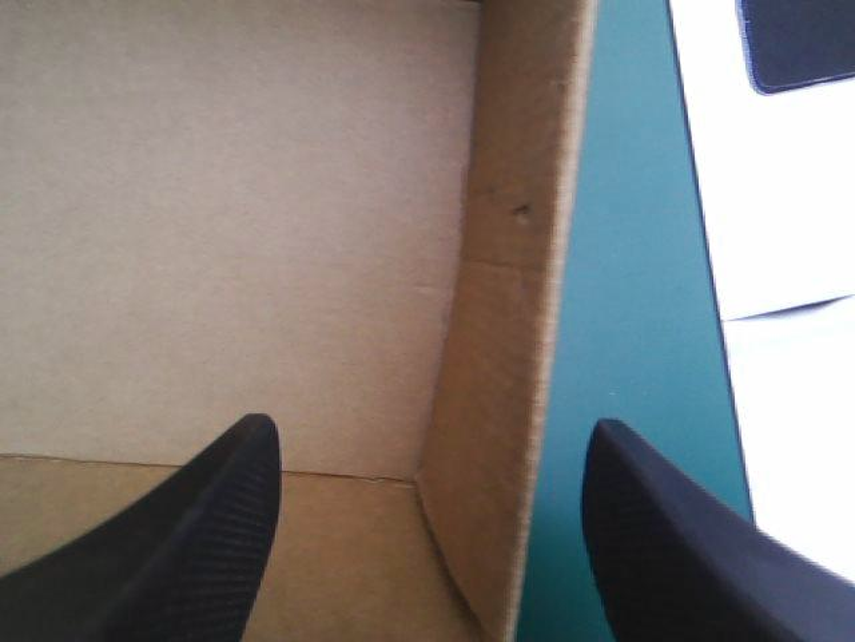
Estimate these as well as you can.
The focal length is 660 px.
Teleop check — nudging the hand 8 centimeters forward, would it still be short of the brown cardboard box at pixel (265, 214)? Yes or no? yes
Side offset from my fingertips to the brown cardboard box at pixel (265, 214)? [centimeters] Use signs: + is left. 6.2
